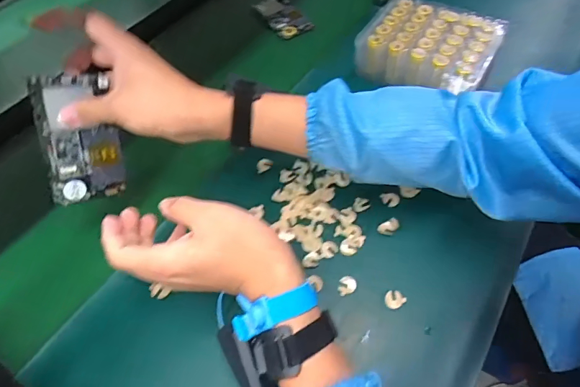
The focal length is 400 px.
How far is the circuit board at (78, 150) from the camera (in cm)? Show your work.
Edges: (61, 73), (88, 199)
Real size ≈ 12.8 cm
Size in pixels = √((88 - 61)² + (199 - 73)²) = 129 px
Depth = focal length · real size / size in pixels = 400 · 12.8 / 129 = 39.7 cm
